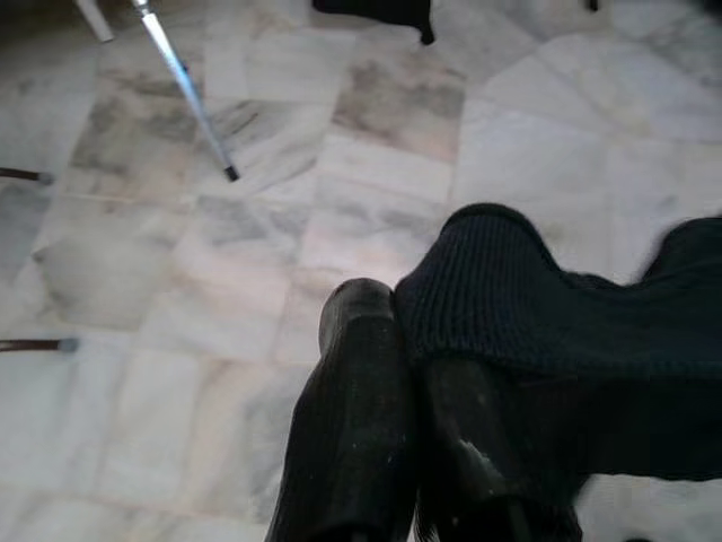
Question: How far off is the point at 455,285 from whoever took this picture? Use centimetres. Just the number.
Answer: 7.5

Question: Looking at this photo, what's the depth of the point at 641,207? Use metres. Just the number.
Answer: 0.904

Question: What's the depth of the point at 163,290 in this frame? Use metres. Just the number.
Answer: 0.887

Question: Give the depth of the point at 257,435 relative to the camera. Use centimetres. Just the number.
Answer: 75.8

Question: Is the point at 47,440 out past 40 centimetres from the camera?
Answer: Yes

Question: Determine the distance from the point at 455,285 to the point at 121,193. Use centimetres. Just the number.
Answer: 110.6

